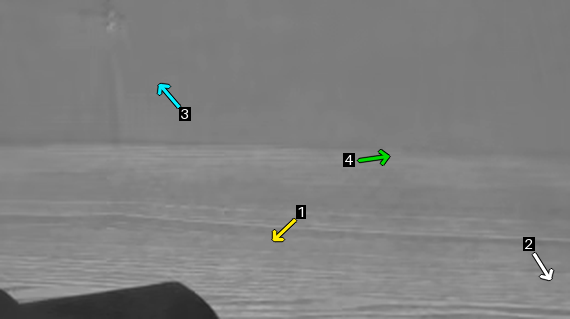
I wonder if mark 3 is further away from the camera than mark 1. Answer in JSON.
{"result": true}
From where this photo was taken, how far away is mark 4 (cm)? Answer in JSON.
{"result_cm": 63.1}
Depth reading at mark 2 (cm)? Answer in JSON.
{"result_cm": 45.7}
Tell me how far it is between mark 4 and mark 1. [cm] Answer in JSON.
{"result_cm": 20.1}
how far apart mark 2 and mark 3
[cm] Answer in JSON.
{"result_cm": 37.1}
